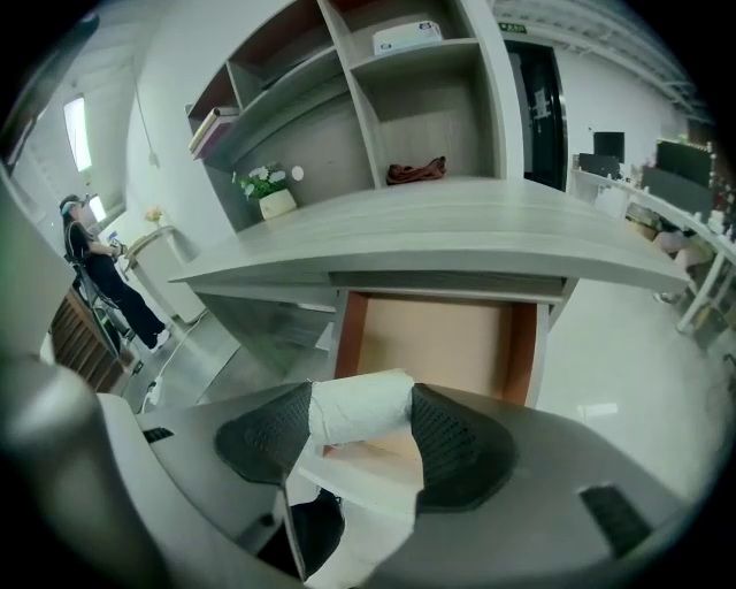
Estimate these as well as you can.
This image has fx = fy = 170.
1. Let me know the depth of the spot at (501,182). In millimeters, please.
approximately 193 millimeters
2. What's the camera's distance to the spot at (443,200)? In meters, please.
approximately 0.136 meters
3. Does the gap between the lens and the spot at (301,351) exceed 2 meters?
no
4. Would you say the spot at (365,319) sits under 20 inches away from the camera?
yes
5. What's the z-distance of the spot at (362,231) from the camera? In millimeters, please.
approximately 109 millimeters
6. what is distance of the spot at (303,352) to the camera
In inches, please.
approximately 35.6 inches
